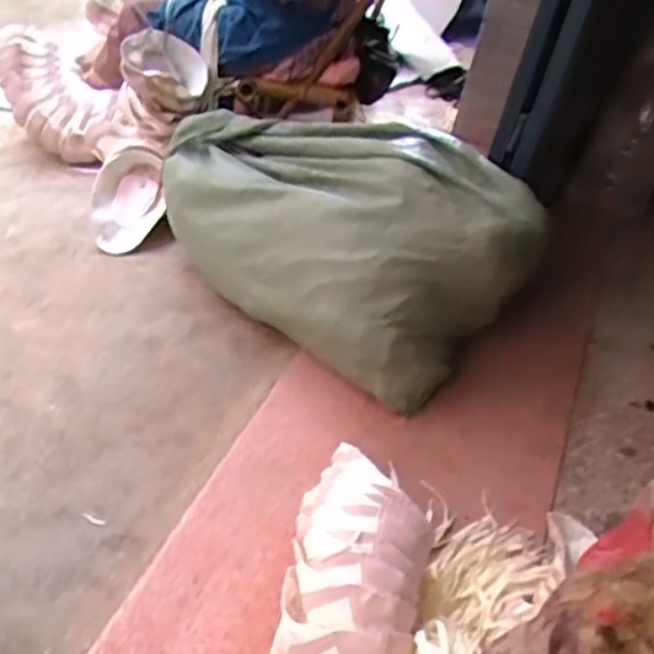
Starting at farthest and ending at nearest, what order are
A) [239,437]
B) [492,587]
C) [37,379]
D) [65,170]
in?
[65,170]
[37,379]
[239,437]
[492,587]

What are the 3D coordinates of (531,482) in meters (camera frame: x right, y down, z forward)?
(0.348, 0.264, 1.188)

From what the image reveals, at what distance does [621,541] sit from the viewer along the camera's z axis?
1.188 feet

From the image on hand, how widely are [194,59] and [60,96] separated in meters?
0.363

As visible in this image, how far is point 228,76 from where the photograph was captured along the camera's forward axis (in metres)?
1.762

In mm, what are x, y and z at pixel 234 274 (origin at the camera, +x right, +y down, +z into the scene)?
(-174, -98, 1312)

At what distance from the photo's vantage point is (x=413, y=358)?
1.206 m

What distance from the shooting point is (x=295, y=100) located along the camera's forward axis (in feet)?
6.053

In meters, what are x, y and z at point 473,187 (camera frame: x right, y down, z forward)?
(0.258, -0.245, 1.227)

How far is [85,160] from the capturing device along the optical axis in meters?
1.797

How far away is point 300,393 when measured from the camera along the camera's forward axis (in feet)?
4.037

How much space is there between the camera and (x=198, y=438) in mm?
1164

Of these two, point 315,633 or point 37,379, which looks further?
point 37,379

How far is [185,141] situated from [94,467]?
26.63 inches

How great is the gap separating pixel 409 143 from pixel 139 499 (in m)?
0.764

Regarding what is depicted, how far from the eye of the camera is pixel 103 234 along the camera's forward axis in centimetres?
158.9

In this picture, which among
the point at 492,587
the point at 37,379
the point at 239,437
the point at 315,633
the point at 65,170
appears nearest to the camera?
the point at 315,633

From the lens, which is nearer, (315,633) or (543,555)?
(315,633)

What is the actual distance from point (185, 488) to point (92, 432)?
0.198 metres

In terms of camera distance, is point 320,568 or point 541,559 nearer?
point 320,568

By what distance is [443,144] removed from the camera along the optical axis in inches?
51.64

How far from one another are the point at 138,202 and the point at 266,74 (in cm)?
45.8

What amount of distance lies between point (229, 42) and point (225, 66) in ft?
0.238
